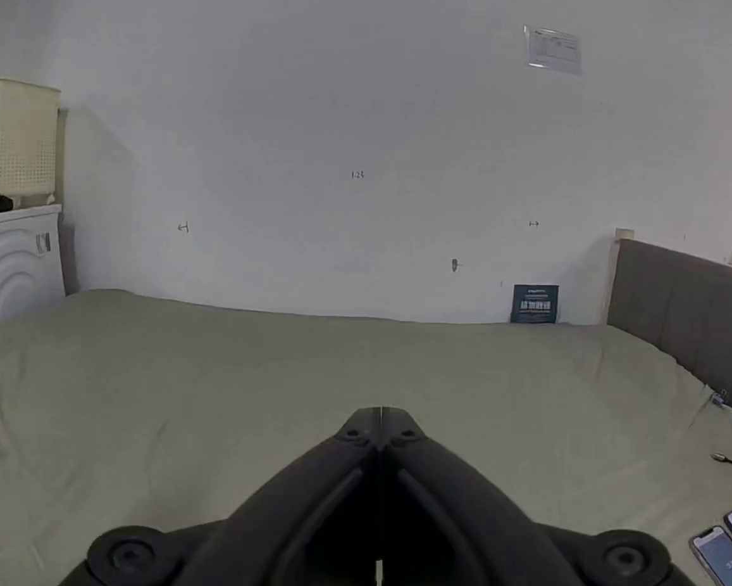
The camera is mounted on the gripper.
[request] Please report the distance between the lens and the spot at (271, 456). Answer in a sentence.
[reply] As far as I can tell, the spot at (271, 456) is 52.4 cm from the camera.
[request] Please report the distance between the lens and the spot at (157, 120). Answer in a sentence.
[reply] As far as I can tell, the spot at (157, 120) is 110.8 cm from the camera.
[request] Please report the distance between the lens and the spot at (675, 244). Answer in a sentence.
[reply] As far as I can tell, the spot at (675, 244) is 108.7 cm from the camera.
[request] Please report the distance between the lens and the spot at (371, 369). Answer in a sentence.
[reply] As far as I can tell, the spot at (371, 369) is 83.5 cm from the camera.
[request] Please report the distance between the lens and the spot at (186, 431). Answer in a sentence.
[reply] As far as I can tell, the spot at (186, 431) is 55.1 cm from the camera.
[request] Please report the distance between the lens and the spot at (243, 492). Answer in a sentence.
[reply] As far as I can tell, the spot at (243, 492) is 44.3 cm from the camera.
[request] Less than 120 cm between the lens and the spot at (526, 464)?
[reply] Yep.
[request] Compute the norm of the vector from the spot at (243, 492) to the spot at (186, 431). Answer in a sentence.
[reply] As the crow flies, the spot at (243, 492) to the spot at (186, 431) is 17.8 cm.
